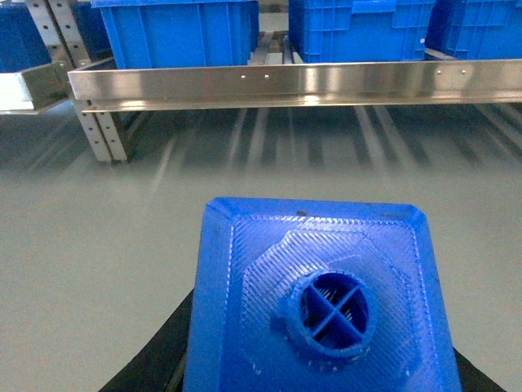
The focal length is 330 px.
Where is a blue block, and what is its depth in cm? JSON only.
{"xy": [318, 296], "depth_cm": 6.2}
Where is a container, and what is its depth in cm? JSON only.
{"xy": [468, 28], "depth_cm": 78.5}
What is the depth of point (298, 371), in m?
0.061
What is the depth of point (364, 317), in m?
0.061
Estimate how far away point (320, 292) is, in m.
0.063
